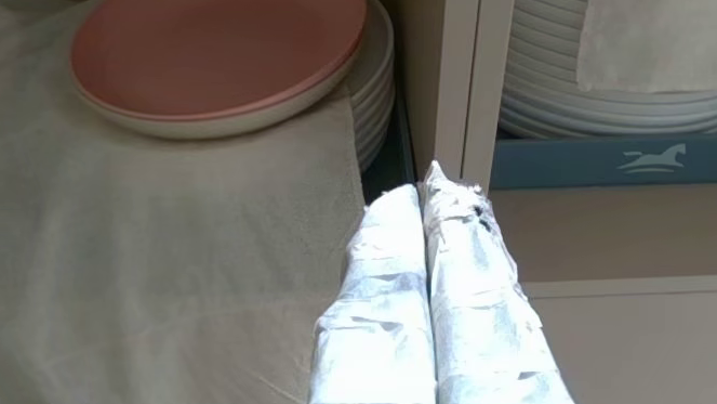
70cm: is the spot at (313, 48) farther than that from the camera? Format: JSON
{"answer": false}

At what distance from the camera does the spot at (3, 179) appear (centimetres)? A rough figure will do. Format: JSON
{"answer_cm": 40}

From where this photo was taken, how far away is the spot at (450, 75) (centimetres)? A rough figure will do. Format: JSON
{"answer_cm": 31}

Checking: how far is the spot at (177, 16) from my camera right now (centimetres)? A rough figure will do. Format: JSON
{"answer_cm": 49}

